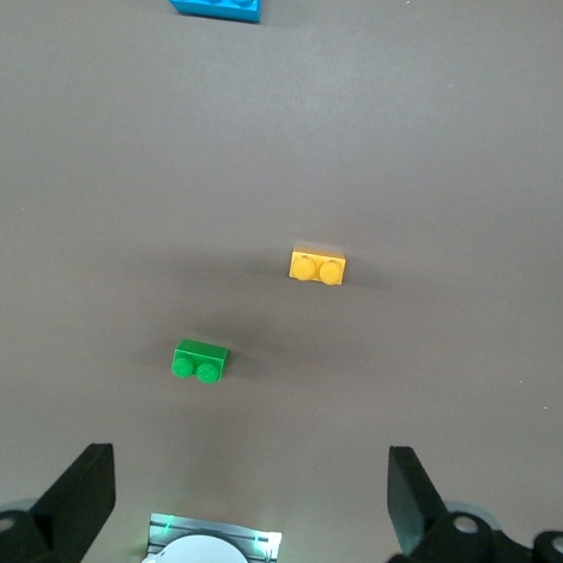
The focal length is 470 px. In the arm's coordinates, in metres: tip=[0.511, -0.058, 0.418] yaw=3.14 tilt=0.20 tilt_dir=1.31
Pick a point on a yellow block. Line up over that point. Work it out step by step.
Yellow block: pixel (316, 267)
Spot straight below the gripper: (291, 235)
Gap right in the image ≈ 0.031 m
Gap up in the image ≈ -0.031 m
Image right, in the arm's axes = (cos(yaw), sin(yaw)) = (cos(3.14), sin(3.14)) = (-1.000, 0.002)
Image up, in the arm's axes = (-sin(yaw), cos(yaw)) = (-0.002, -1.000)
Move = gap right × image right + gap up × image up = 0.031 × (-1.000, 0.002) + (-0.031) × (-0.002, -1.000) = (-0.031, 0.031) m
Target = tip + move = (0.511, -0.058) + (-0.031, 0.031) = (0.480, -0.027) m
Distance to move = √((-0.031)² + 0.031²) = 0.044 m
Lined up before the move (within 0.02 m)? 0.044 ≥ 0.02, so no
